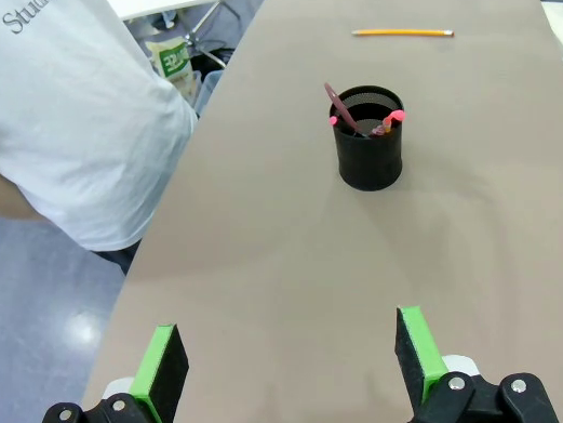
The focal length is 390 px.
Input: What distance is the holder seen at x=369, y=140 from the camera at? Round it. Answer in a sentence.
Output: It's roughly 16 inches from the lens.
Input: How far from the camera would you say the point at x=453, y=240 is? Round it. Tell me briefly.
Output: About 17 inches.
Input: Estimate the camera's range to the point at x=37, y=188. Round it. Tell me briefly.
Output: 21 inches.
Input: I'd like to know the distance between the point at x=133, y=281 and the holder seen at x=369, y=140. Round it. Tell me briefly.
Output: Just about 14 inches.
